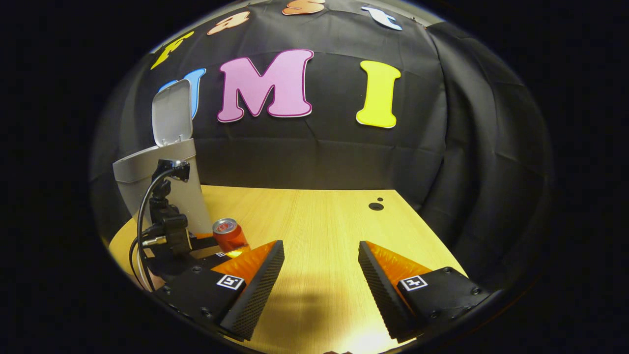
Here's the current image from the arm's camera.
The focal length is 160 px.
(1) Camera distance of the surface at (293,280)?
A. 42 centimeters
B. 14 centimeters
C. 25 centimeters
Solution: C
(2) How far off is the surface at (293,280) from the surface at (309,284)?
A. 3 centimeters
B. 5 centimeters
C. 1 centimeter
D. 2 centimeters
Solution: A
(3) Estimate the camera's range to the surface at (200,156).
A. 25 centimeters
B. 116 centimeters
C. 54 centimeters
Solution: C
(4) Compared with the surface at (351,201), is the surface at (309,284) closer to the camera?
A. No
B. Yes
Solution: B
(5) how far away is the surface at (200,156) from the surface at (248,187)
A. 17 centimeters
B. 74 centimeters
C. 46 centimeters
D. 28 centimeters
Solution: D
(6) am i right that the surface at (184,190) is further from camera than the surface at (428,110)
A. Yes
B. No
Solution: B
